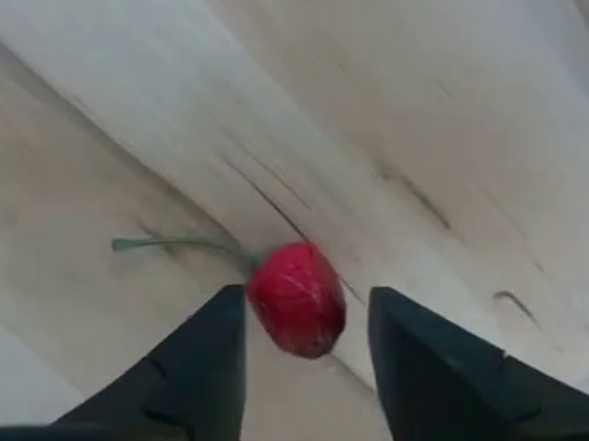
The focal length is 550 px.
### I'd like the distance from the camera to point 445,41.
Approximately 10.9 centimetres.

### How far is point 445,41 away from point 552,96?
Approximately 2.5 centimetres.

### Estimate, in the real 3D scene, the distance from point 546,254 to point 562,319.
Approximately 1.7 centimetres.

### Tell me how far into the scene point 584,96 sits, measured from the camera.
Approximately 11.3 centimetres.

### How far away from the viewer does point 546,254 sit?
Approximately 12.3 centimetres.

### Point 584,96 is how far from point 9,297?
Approximately 13.3 centimetres.

